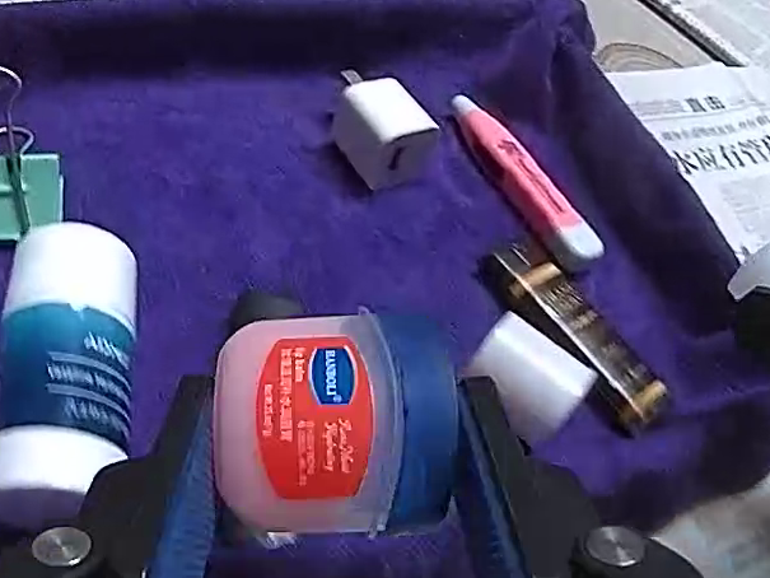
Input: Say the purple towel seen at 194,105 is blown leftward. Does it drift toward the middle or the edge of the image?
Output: the edge
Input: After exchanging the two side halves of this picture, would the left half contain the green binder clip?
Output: no
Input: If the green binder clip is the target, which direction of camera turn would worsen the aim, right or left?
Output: right
